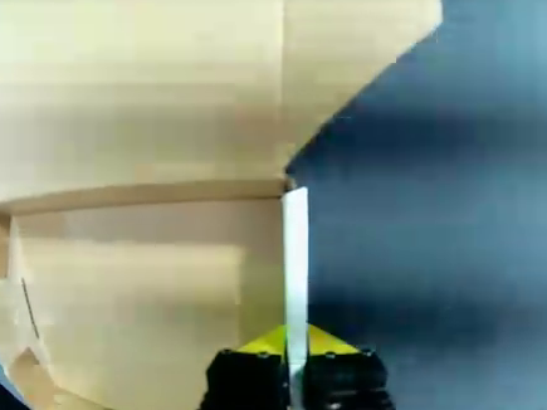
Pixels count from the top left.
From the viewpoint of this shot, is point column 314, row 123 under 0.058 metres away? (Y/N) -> N.
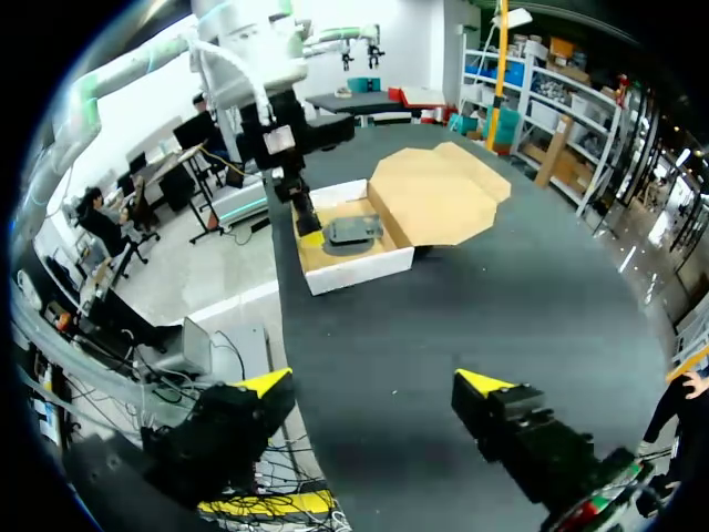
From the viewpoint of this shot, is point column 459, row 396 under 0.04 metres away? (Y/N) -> N.
